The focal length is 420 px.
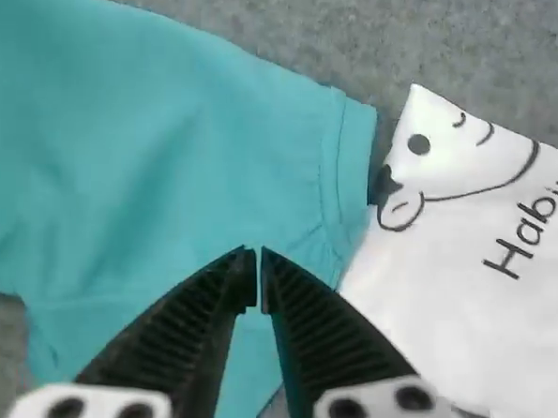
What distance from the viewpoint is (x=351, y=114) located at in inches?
8.68

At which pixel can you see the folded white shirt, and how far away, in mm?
(474,293), 221 mm

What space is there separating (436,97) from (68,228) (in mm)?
193

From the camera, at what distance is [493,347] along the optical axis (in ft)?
0.716

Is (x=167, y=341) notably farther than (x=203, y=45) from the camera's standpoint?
No

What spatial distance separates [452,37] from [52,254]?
232mm

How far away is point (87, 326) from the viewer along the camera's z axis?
21.7 centimetres

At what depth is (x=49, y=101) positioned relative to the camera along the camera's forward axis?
8.04 inches

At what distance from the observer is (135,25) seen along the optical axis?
0.673ft

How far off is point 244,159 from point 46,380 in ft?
0.495

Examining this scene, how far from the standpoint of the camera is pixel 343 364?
8.8cm

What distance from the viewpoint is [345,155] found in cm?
22.2

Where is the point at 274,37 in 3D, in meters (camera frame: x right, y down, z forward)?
(-0.002, -0.086, 0.213)

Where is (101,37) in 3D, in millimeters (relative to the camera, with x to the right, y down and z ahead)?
(-85, -82, 204)

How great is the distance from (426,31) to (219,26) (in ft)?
0.349

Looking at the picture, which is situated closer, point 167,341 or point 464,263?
point 167,341

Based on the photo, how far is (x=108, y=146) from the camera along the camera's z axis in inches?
8.25
